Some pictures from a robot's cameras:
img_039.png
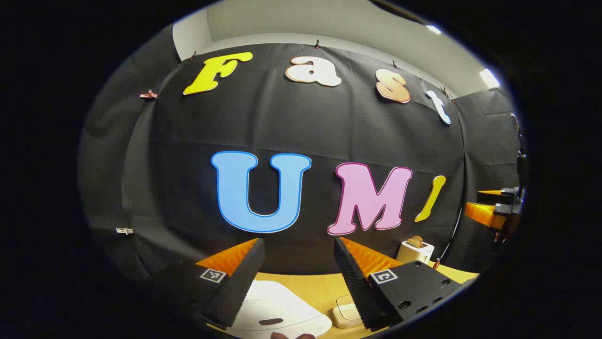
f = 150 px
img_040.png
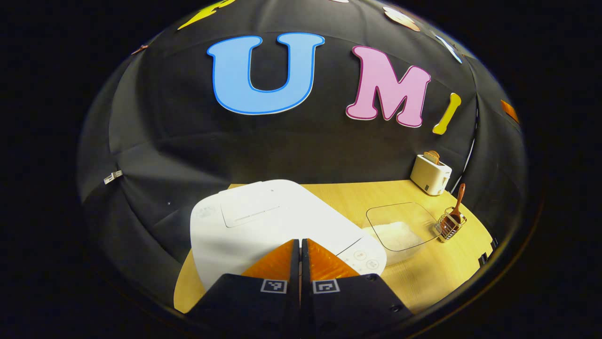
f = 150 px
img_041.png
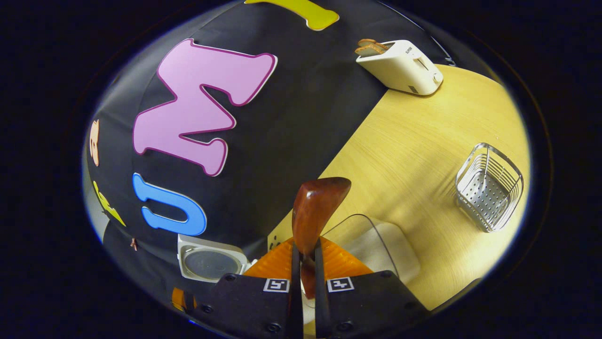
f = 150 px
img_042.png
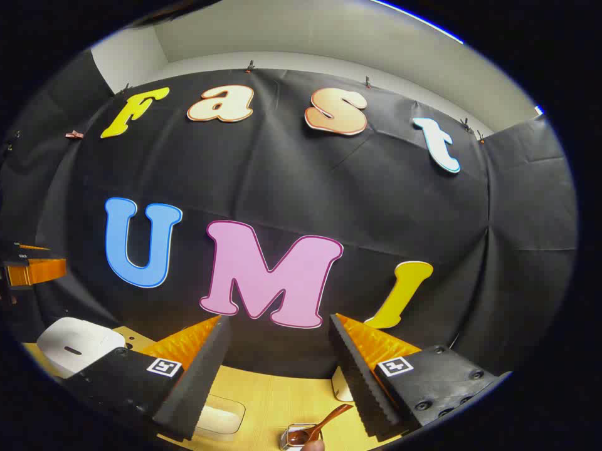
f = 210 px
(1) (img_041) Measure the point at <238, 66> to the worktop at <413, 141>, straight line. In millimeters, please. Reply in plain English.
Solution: Around 436mm, point to point.
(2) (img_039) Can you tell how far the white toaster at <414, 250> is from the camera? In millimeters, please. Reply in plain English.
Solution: That's 475mm.
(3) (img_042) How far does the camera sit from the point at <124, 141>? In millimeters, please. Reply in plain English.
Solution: Approximately 476mm.
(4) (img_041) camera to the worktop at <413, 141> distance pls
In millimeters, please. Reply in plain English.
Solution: About 271mm.
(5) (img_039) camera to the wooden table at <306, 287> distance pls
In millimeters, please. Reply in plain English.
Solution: I'd estimate 484mm.
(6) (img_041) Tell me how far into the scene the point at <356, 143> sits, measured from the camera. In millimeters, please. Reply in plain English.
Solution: The camera is 464mm from the point at <356, 143>.
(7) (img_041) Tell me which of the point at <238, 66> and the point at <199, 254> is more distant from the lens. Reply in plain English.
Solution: The point at <199, 254> is more distant.
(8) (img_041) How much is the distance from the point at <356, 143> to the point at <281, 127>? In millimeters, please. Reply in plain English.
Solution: ~249mm
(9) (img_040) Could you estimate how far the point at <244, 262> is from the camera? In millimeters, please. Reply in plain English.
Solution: About 128mm from the camera.
